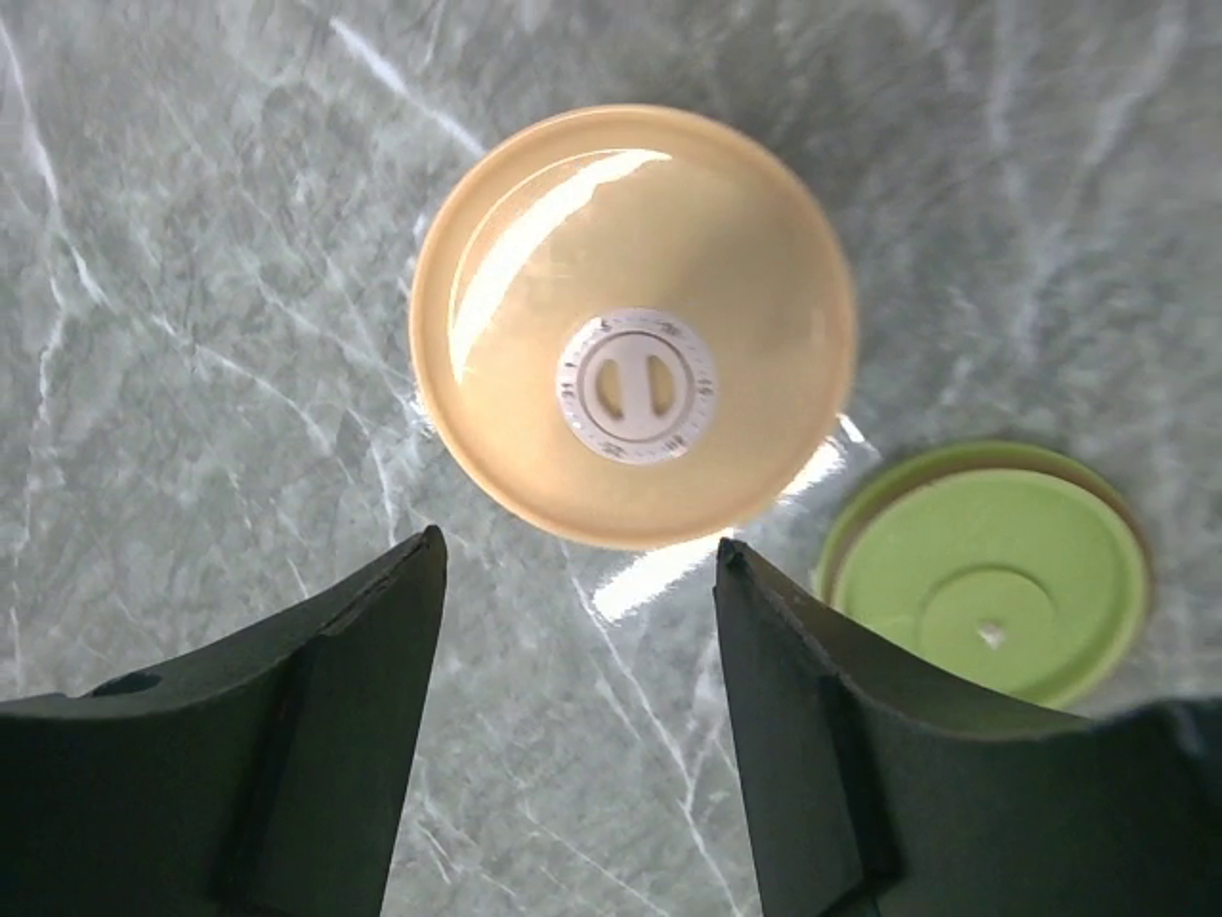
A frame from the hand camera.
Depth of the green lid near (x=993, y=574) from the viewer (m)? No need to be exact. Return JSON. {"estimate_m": 0.26}
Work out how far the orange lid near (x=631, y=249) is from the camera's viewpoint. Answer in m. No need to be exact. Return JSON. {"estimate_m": 0.19}
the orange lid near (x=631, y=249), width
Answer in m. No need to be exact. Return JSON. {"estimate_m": 0.11}
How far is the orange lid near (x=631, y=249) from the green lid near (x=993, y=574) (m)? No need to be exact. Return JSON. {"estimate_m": 0.18}
